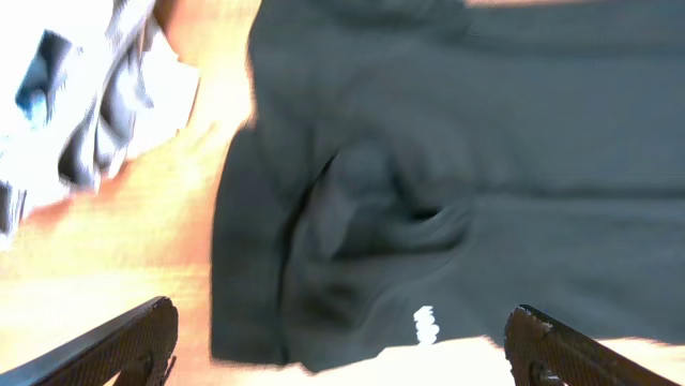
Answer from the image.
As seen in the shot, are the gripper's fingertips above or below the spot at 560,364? The gripper's fingertips appear above the spot at 560,364 in the shot.
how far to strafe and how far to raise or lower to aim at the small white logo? Slide 0.073 meters to the right and 0.166 meters down.
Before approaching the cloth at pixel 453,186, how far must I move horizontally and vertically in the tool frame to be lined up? The sideways and vertical offset from the gripper's axis to the cloth at pixel 453,186 is 0.092 meters to the right and 0.050 meters down.
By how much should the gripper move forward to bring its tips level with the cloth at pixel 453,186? About 0.195 meters, forward only.
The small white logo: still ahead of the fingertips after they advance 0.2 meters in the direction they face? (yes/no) no
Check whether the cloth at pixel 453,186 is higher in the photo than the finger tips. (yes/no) Yes.
